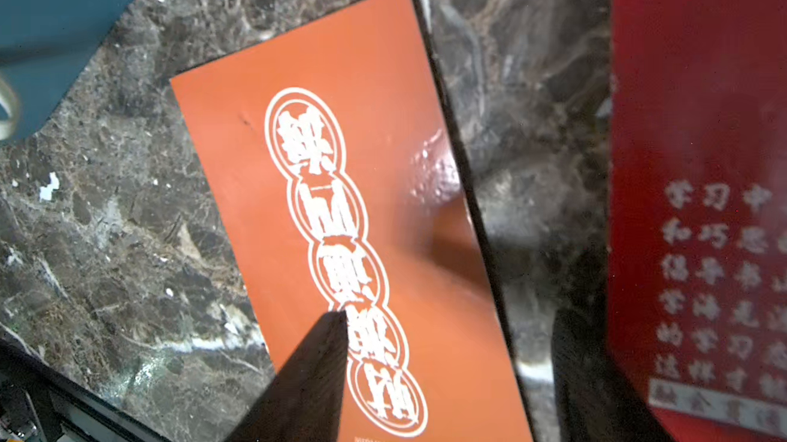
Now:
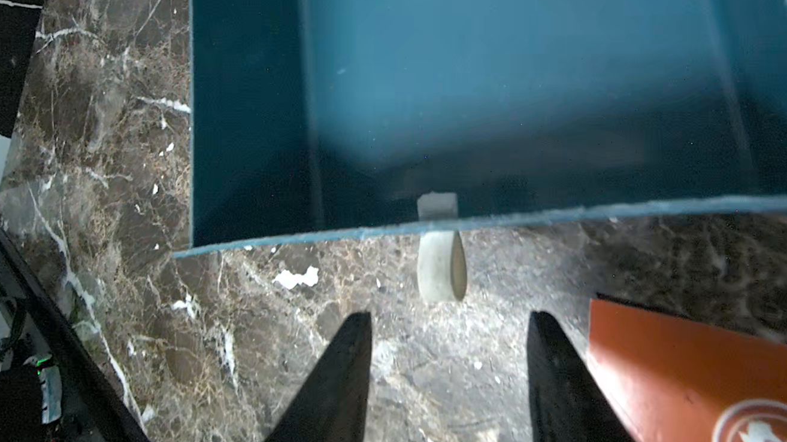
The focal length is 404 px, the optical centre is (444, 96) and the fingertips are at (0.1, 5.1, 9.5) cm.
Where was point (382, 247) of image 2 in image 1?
[72, 125]
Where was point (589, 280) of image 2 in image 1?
[172, 65]
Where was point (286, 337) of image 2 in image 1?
[68, 239]
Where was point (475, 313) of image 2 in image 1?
[136, 141]
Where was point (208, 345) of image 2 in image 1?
[39, 277]
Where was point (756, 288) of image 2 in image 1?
[245, 1]
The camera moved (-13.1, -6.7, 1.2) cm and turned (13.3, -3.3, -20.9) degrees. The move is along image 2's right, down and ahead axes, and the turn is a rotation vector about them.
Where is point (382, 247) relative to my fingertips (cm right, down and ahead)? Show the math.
In image 1: (72, 125)
Lens distortion: small
Corrected for the turn = (72, 125) rotated by (-13.3, 3.3, 20.9) degrees = (108, 89)
Parallax in x = 108 - 382 = -274 px
Pixels from centre = 108 - 444 = -336 px
Depth = (focal length * move right - pixels from centre * move ahead) / parallax = (404 * (-13.1) - (-336) * 1.2) / (-274) = (-5292.4 - (-403.2)) / (-274) = -4889.2 / (-274) = 17.8 cm
Right of the camera: about -2.8 cm
Down from the camera: about 6.2 cm
From the fingertips = (right, down, depth) - fingertips = (-2.8, 6.2, 17.8) - (0.1, 5.1, 9.5) = (-2.9, 1.1, 8.3) cm
Between the fingers? no
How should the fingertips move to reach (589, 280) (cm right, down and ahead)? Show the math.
In image 1: (172, 65)
Lens distortion: small
Corrected for the turn = (172, 65) rotated by (-13.3, 3.3, 20.9) degrees = (219, 70)
Parallax in x = 219 - 589 = -370 px
Pixels from centre = 219 - 444 = -225 px
Depth = (focal length * move right - pixels from centre * move ahead) / parallax = (404 * (-13.1) - (-225) * 1.2) / (-370) = (-5292.4 - (-270)) / (-370) = -5022.4 / (-370) = 13.6 cm
Right of the camera: about 4.9 cm
Down from the camera: about 5.8 cm
From the fingertips = (right, down, depth) - fingertips = (4.9, 5.8, 13.6) - (0.1, 5.1, 9.5) = (4.8, 0.7, 4.1) cm
Between the fingers? no
